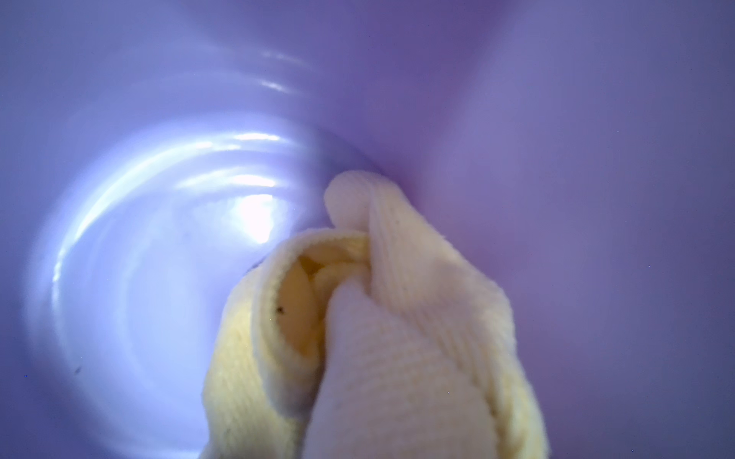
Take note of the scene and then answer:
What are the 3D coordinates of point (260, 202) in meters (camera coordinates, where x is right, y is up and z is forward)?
(-0.036, 0.008, 0.092)

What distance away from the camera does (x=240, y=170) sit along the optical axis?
8.9cm

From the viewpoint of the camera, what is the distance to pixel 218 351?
78mm

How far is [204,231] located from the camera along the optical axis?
91mm

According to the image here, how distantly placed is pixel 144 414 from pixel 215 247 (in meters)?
0.074

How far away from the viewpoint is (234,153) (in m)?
0.087

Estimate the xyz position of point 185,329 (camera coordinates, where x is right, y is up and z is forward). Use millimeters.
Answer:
(-67, -37, 98)

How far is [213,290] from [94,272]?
37mm

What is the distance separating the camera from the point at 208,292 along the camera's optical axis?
0.096 meters

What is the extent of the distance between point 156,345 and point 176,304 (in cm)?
1.9

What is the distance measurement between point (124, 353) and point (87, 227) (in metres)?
0.047

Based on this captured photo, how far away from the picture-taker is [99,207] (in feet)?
0.273

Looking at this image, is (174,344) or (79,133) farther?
(174,344)

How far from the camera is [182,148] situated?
83mm

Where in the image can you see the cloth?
(397, 318)

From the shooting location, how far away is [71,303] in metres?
0.086

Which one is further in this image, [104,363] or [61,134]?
[104,363]
